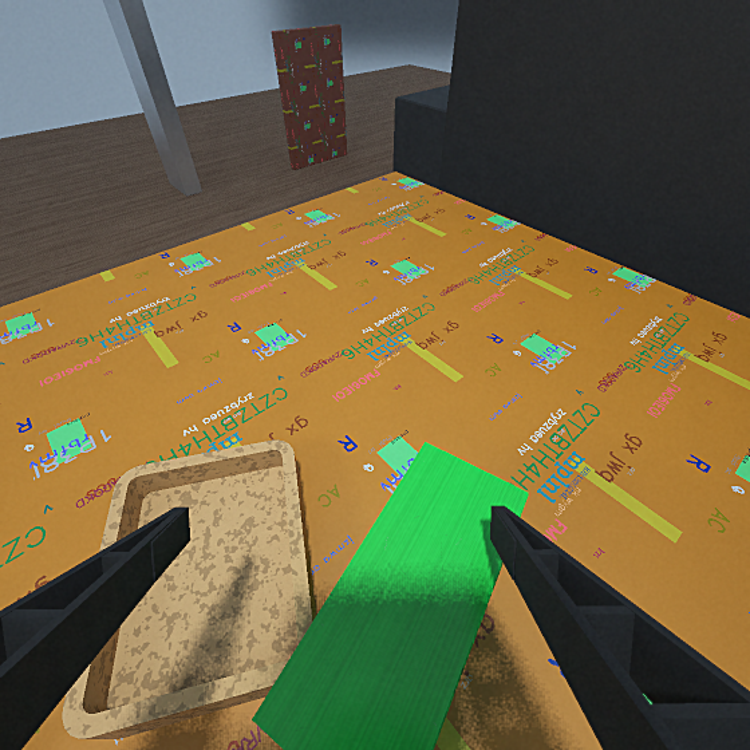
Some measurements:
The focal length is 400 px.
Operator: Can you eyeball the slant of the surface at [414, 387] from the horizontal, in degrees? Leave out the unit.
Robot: 0
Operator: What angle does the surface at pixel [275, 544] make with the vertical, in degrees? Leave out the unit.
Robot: 90
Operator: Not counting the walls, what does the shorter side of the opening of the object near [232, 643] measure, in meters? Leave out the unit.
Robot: 0.082
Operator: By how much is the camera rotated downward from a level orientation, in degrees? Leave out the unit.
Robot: 47
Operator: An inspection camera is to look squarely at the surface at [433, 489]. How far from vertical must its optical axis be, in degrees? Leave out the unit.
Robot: 0
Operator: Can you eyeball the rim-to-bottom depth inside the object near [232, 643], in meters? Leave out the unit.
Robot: 0.018
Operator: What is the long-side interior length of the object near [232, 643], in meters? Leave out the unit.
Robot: 0.102
